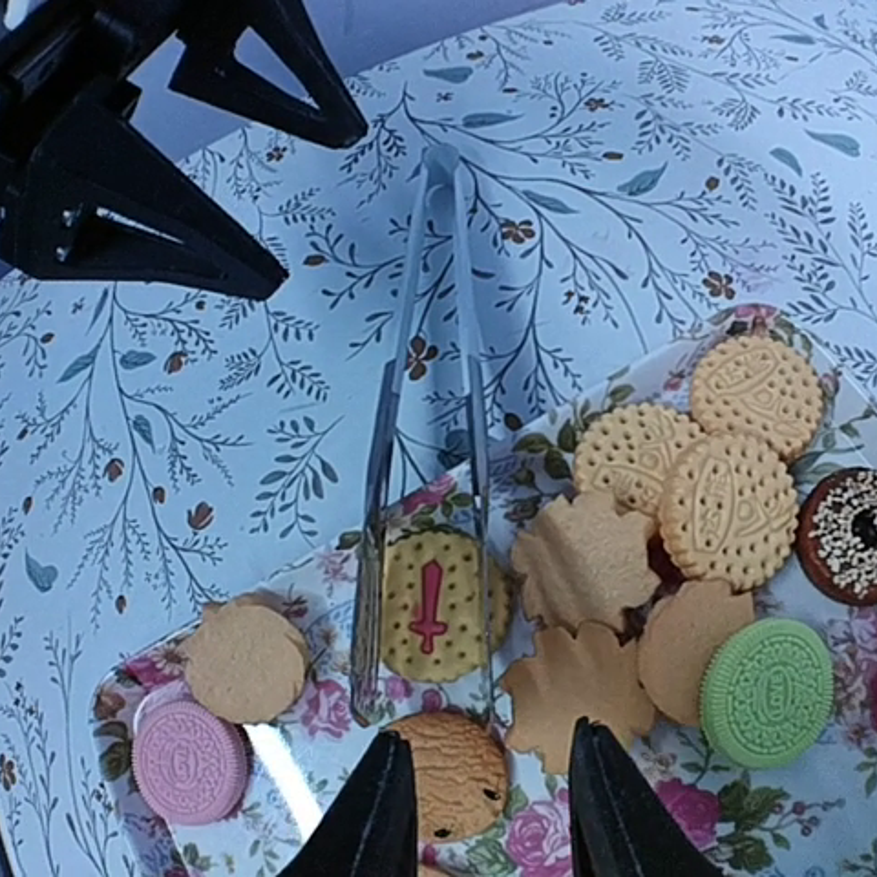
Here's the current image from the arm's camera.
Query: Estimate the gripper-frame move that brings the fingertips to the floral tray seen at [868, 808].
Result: Right 116 millimeters; down 76 millimeters; forward 16 millimeters
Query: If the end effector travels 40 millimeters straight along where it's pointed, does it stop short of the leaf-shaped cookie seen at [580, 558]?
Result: Yep
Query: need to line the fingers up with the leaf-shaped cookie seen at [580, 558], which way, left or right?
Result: Right
